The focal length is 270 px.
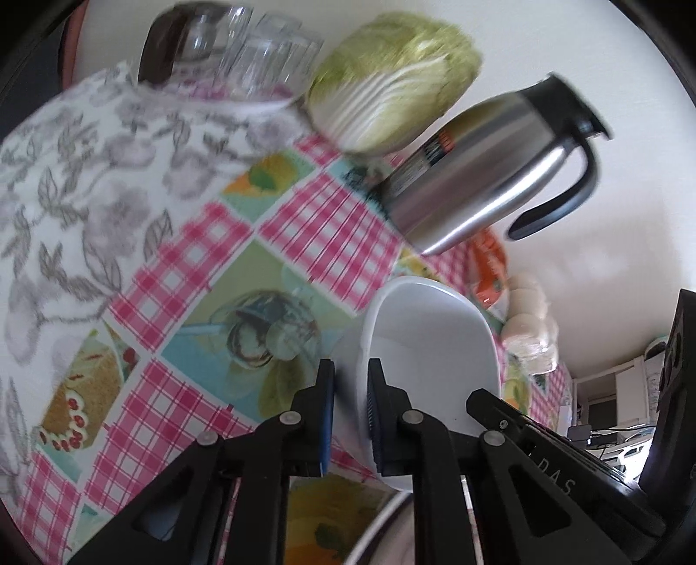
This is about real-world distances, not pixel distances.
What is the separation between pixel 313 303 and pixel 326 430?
0.469 ft

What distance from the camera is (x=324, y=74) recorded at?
21.1 cm

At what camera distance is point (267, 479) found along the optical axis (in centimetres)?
5.3

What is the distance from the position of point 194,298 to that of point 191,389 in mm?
62

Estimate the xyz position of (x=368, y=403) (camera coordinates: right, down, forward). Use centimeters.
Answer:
(0.8, 3.9, 9.4)

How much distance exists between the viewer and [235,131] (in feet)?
0.745

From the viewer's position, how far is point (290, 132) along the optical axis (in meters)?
0.270

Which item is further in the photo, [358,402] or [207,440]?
[358,402]

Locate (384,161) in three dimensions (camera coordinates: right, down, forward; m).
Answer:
(0.056, -0.204, 0.355)

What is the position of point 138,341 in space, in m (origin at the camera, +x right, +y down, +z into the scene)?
(-0.135, 0.028, 0.133)

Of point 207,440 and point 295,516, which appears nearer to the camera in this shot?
point 207,440

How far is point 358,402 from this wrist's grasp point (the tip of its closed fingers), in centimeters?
3.6

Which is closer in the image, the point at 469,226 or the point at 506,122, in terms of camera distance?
the point at 506,122

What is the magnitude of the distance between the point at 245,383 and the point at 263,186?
6.74 inches

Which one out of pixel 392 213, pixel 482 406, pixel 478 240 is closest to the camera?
pixel 482 406

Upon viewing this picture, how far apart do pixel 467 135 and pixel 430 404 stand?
0.807ft

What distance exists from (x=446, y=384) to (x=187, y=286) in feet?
0.631

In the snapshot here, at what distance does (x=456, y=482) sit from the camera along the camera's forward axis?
5.0cm

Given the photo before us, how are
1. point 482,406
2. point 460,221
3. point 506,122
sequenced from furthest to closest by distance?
point 460,221, point 506,122, point 482,406

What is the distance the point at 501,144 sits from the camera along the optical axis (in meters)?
0.192

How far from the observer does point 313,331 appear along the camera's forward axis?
20.6 centimetres

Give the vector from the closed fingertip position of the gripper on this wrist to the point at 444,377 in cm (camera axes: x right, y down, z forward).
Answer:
(6.7, 2.0, 4.0)

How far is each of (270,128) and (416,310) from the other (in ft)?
0.857

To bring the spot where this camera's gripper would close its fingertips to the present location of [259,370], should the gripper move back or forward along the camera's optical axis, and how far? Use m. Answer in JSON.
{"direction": "forward", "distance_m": 0.043}

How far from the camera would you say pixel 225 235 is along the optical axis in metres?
0.190

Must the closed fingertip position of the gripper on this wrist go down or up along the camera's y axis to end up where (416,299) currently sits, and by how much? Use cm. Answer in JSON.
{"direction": "up", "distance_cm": 3.4}

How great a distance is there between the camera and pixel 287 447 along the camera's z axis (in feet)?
0.230
